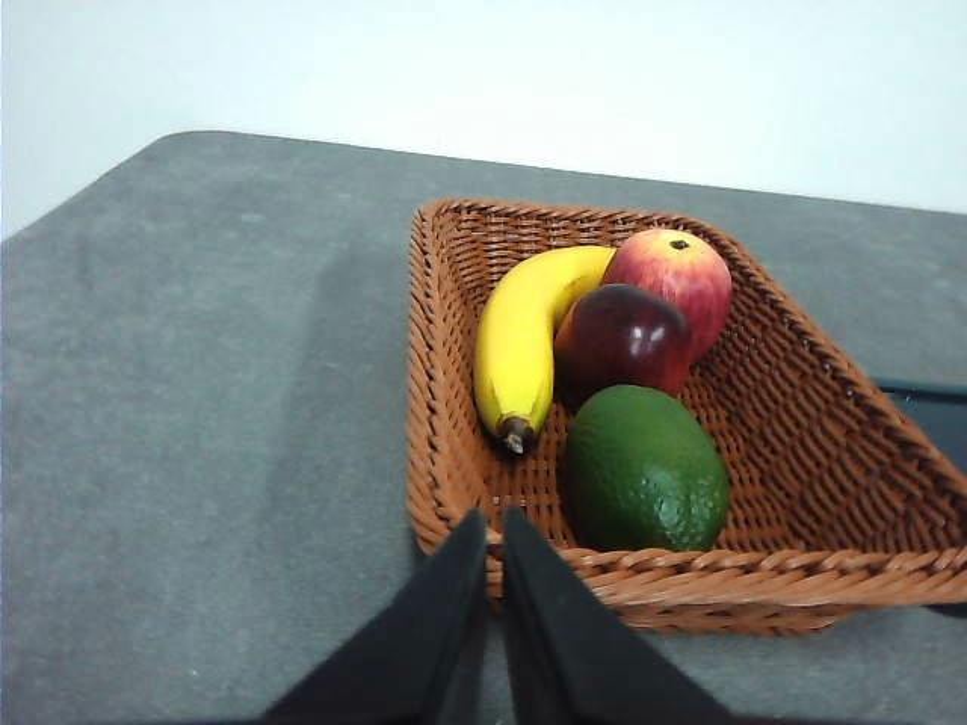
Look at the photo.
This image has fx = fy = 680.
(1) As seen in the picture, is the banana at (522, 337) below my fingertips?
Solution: No.
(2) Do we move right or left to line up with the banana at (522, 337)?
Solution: Right, no doubt.
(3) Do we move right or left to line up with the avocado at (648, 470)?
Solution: Right, no doubt.
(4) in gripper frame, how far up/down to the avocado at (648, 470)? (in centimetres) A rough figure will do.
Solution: It's 5cm down in the gripper's frame.
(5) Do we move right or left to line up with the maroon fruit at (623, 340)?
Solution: Right, no doubt.
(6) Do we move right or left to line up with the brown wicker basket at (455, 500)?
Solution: Left, no doubt.
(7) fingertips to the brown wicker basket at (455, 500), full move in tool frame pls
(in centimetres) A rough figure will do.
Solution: You'd move 1cm left, 4cm down and 8cm forward.
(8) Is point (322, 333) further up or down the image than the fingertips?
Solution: Point (322, 333) is further up in the image.
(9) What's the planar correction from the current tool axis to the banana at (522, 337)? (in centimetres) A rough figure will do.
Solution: It's 1cm right and 3cm down in the gripper's frame.
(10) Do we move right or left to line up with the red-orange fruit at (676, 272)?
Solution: Right, no doubt.
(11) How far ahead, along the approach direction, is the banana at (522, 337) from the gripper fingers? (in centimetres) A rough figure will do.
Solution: 19cm or so.
